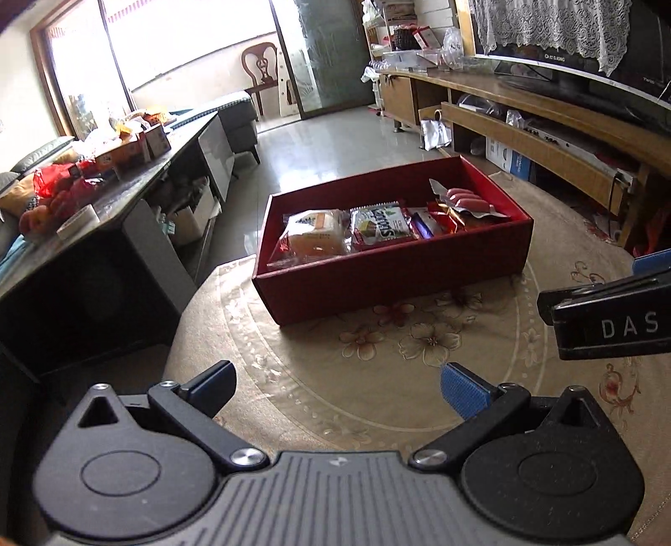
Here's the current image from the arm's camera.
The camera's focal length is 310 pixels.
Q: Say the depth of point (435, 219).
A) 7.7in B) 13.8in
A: B
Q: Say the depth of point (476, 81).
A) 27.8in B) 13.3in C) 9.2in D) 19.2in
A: A
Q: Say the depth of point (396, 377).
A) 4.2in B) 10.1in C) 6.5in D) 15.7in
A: B
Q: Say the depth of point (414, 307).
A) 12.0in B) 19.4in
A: A
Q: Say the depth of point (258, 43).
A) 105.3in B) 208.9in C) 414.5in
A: A
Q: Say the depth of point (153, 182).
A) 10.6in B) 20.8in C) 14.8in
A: B
